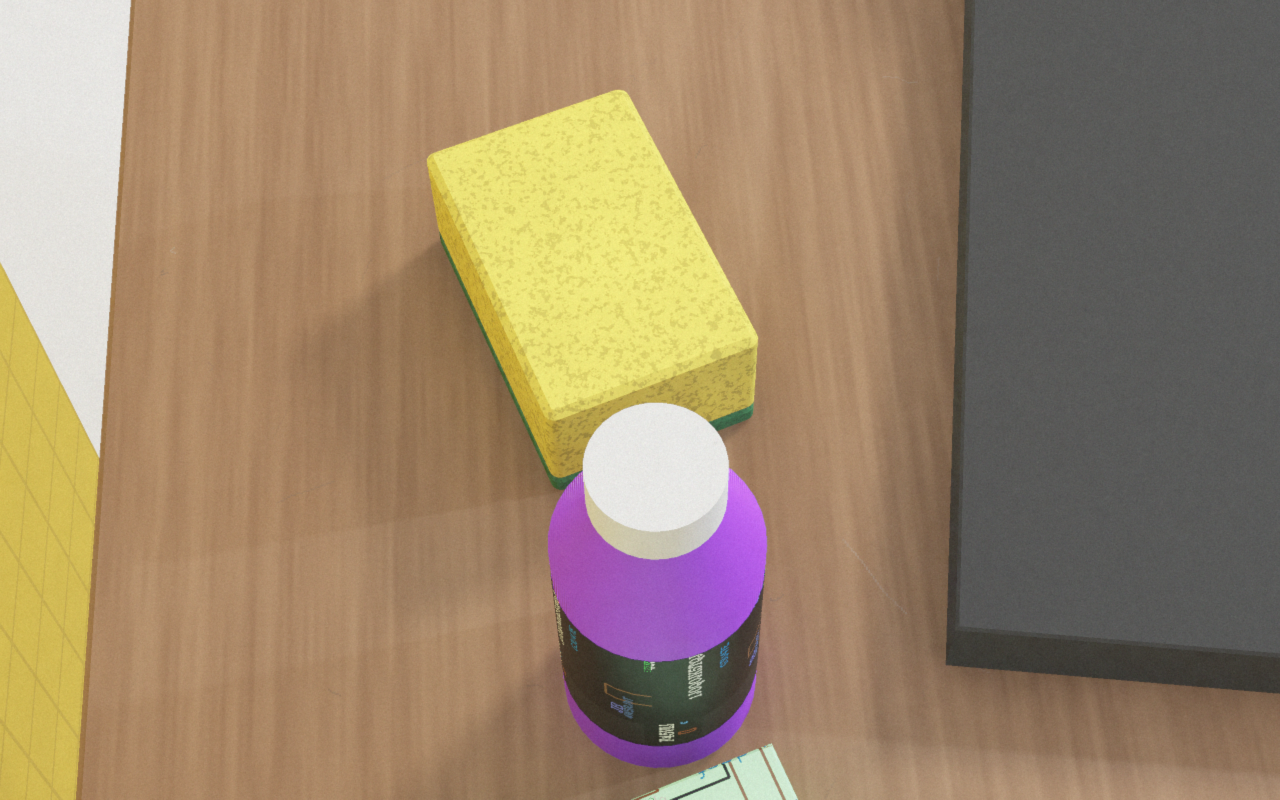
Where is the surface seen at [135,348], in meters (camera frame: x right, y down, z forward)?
(-0.140, -0.014, 0.577)

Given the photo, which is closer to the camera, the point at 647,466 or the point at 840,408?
the point at 647,466

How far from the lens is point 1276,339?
545 millimetres

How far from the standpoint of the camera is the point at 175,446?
56.2 cm

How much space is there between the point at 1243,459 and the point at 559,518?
185mm

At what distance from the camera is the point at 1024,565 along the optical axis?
513 millimetres

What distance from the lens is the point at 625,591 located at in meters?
0.441

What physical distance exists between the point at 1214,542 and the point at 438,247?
0.227 meters

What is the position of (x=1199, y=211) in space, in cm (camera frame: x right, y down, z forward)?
(15.1, -5.1, 56.5)

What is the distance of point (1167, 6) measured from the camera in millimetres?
601

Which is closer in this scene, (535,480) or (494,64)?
(535,480)

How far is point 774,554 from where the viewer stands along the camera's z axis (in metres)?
0.543

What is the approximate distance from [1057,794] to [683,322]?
14.9 centimetres

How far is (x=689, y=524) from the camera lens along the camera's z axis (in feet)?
1.385

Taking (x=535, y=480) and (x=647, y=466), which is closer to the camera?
(x=647, y=466)

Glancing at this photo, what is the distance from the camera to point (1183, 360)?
54.2 cm

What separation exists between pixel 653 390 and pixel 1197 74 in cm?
18.8
